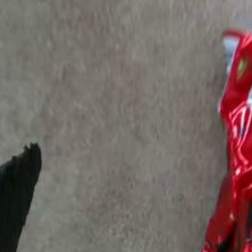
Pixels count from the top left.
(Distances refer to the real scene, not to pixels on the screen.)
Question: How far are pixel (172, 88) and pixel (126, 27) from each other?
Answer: 0.039 m

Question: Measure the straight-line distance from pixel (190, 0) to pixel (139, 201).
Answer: 0.093 m

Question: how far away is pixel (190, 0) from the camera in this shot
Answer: 0.188 m

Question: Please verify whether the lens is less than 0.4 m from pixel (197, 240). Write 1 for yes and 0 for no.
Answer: 1

